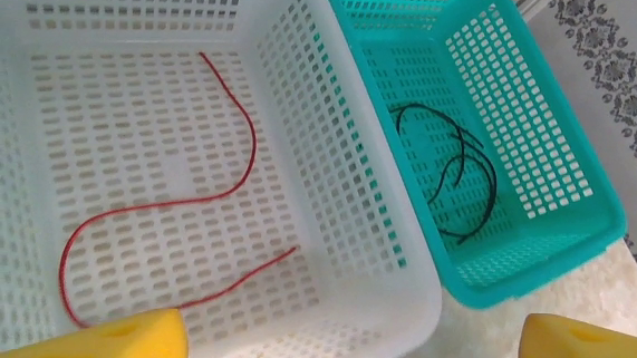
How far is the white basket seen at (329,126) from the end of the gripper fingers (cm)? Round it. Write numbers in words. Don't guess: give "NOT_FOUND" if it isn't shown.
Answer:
Twenty-eight centimetres
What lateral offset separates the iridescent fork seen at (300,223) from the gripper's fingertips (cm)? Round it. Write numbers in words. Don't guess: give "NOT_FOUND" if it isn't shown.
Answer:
NOT_FOUND
